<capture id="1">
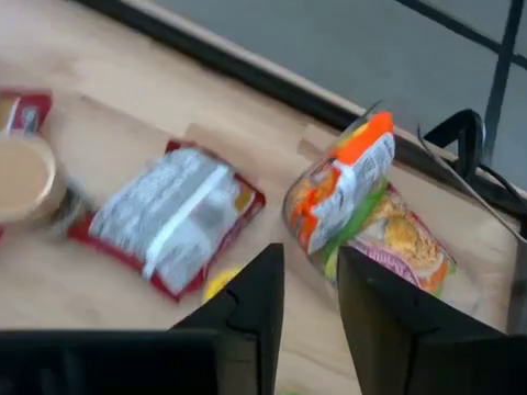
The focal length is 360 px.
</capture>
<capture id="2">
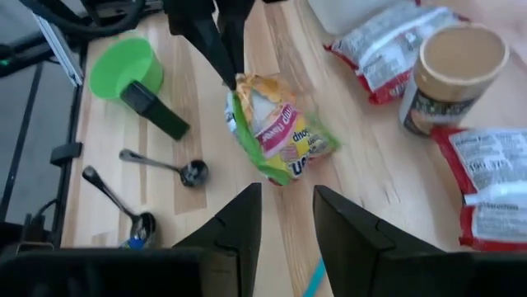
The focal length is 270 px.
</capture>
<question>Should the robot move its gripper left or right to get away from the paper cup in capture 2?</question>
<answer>Left.</answer>
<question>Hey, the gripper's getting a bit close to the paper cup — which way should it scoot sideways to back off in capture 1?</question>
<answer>Right.</answer>
